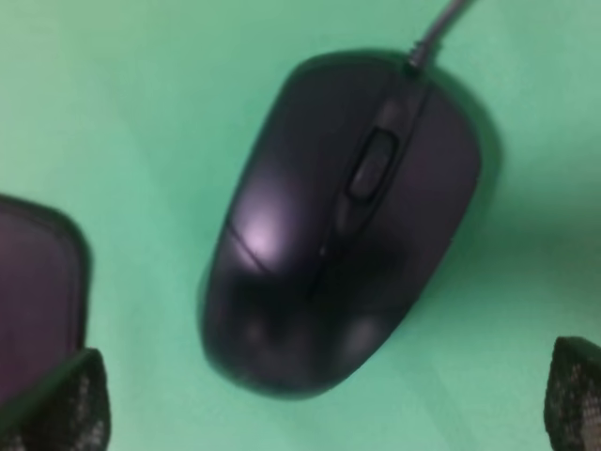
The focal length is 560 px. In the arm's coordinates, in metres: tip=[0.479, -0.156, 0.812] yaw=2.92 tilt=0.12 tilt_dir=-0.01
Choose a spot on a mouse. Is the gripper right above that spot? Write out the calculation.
Mouse: at (358, 183)
Going straight down, the gripper lands at: (330, 295)
Gap right in the picture ~ 0.006 m
Gap up in the picture ~ 0.029 m
Picture right, in the arm's axes = (cos(yaw), sin(yaw)) = (cos(2.92), sin(2.92)) = (-0.976, 0.220)
Picture up, in the arm's axes = (-sin(yaw), cos(yaw)) = (-0.220, -0.976)
Move = gap right * picture right + gap up * picture up = 0.006 * (-0.976, 0.220) + 0.029 * (-0.220, -0.976) = (-0.012, -0.027) m
Target = tip + move = (0.479, -0.156) + (-0.012, -0.027) = (0.467, -0.183) m
Length of the move = sqrt((-0.012)**2 + (-0.027)**2) = 0.030 m
Lined up (within 0.02 m)? 0.030 >= 0.02, so no
